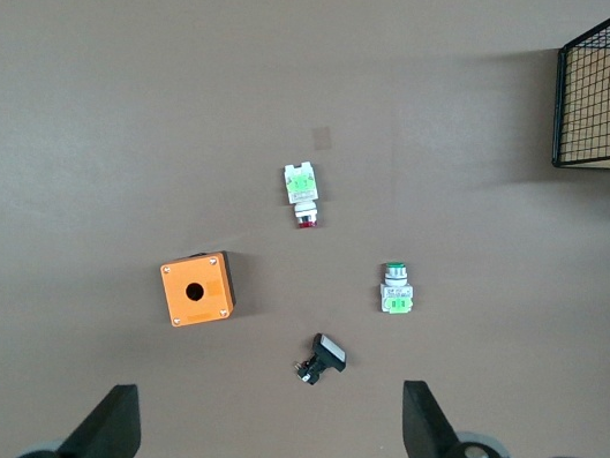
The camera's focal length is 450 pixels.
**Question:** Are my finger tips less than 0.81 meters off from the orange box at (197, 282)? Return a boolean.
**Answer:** true

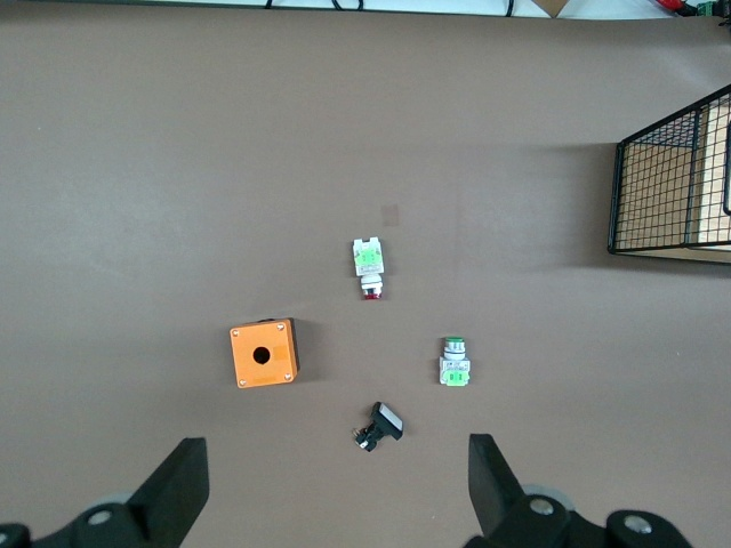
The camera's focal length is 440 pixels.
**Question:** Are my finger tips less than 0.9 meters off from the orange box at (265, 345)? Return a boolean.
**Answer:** true

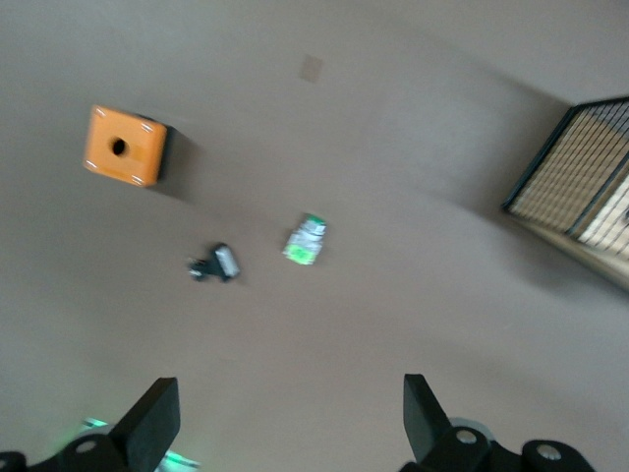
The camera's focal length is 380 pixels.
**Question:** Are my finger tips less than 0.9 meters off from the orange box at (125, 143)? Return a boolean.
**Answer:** true

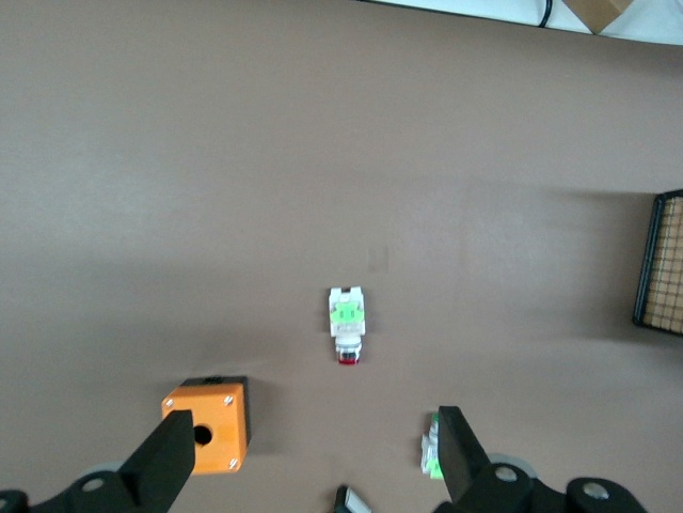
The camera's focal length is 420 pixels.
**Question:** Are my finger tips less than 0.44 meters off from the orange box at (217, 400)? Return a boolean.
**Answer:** true

